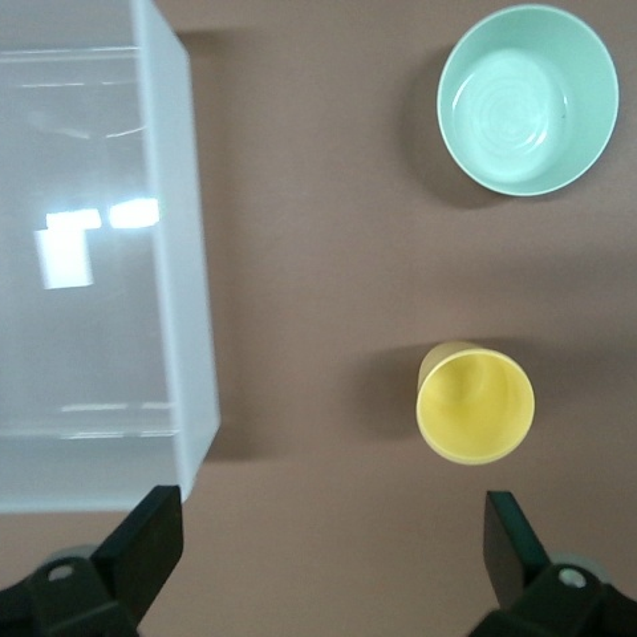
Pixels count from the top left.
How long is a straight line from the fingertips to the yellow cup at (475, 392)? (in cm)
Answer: 26.7
